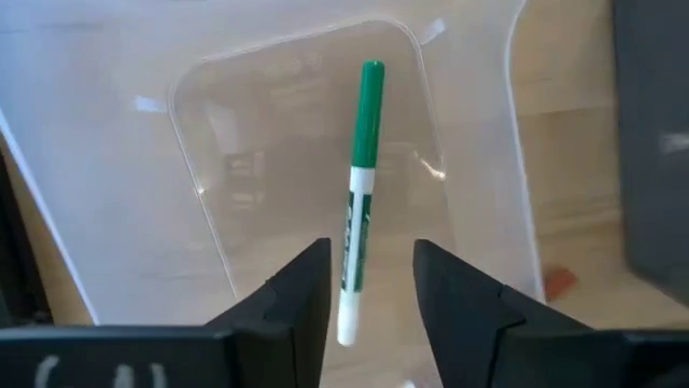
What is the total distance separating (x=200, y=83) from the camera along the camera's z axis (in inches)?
6.05

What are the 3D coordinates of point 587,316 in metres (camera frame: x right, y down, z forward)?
(0.146, 0.072, 0.210)

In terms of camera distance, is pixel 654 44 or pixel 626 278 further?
pixel 626 278

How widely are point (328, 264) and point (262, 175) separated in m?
0.087

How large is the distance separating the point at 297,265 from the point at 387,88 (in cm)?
11.2

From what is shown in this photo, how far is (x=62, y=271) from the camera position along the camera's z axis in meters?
0.166

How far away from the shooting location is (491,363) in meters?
0.063

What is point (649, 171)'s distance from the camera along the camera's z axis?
166mm

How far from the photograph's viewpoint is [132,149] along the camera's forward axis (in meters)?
0.157

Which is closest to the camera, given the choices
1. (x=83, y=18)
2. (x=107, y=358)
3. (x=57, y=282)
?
(x=107, y=358)

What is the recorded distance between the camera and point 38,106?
0.495 feet

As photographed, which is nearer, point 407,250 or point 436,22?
point 436,22

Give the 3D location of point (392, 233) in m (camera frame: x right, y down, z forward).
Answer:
(0.024, 0.019, 0.182)

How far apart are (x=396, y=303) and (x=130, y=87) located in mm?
167

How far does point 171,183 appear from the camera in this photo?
16.1 centimetres

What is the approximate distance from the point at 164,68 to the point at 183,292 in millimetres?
105

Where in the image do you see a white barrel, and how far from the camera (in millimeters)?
(357, 205), 166 millimeters

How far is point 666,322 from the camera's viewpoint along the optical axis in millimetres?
217
